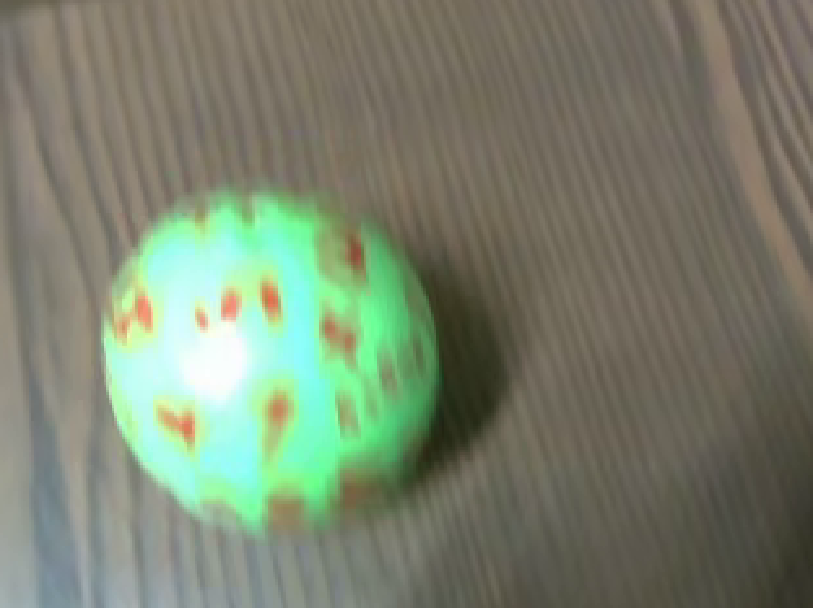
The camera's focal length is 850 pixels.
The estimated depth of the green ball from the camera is 0.142 meters.
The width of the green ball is 0.061 meters.
